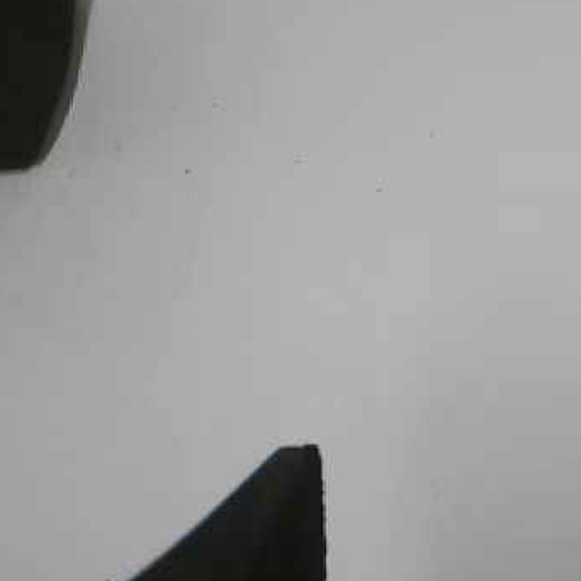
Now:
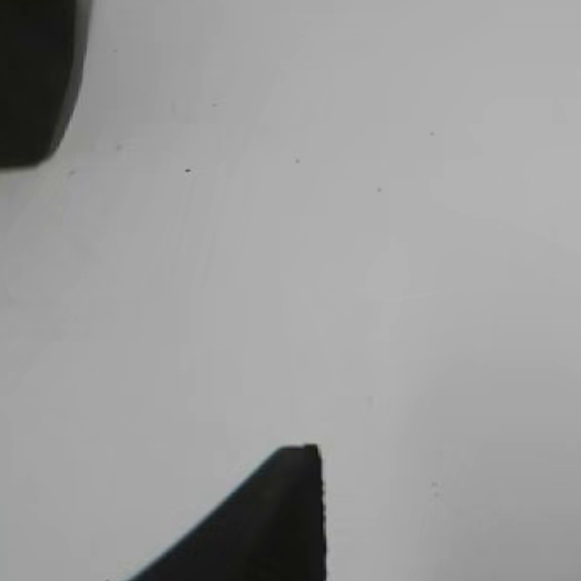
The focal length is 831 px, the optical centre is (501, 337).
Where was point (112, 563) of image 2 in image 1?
[113, 565]
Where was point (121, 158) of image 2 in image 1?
[120, 159]
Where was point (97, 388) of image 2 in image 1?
[97, 389]
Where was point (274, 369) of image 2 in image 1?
[274, 371]
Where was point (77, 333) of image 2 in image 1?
[76, 335]
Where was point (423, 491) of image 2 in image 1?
[424, 493]
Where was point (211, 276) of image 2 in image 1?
[211, 277]
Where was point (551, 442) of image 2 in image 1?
[551, 444]
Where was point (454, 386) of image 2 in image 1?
[454, 388]
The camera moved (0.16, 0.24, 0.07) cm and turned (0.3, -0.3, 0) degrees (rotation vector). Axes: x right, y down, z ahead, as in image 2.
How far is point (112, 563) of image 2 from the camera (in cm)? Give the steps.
In image 1: (113, 565)
Lens distortion: small
With the camera's turn undone = (113, 565) rotated by (-0.3, 0.3, 0) degrees = (118, 569)
Disparity in x = 118 - 112 = 6 px, too small to triangulate
Depth: about 31.5 cm
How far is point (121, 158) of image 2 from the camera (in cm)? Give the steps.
In image 1: (120, 159)
Lens distortion: small
With the camera's turn undone = (120, 159) rotated by (-0.3, 0.3, 0) degrees = (126, 164)
Disparity in y = 164 - 158 = 6 px, too small to triangulate
Depth: about 41.9 cm
